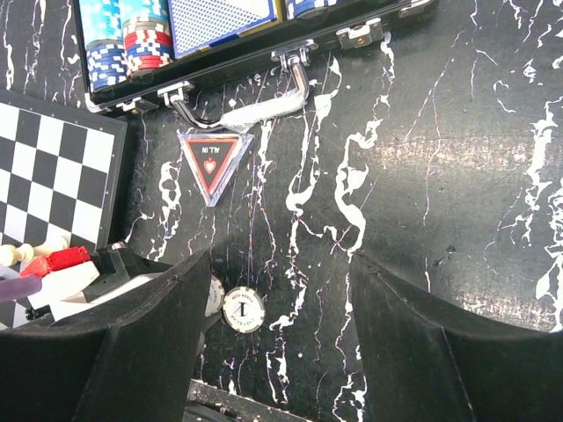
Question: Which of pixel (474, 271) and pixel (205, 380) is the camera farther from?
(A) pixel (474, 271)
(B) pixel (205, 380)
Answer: B

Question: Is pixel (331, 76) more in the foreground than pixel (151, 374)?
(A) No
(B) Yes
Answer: A

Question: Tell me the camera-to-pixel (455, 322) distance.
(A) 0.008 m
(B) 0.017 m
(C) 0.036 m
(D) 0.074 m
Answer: D

